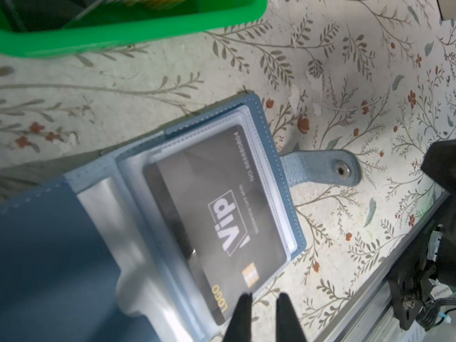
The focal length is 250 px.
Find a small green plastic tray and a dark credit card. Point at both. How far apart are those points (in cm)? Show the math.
Small green plastic tray: pixel (234, 1), depth ≈ 10.8 cm
Dark credit card: pixel (204, 182), depth ≈ 12.4 cm
Difference in the image plane ≈ 7.6 cm
Depth difference = 12.4 - 10.8 = 1.6 cm
Total distance = √(difference in the image plane² + depth difference²) = √(7.6² + 1.6²) = 7.8 cm
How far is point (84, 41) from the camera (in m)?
0.068
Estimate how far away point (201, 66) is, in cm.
13.3
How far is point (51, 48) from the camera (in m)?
0.064
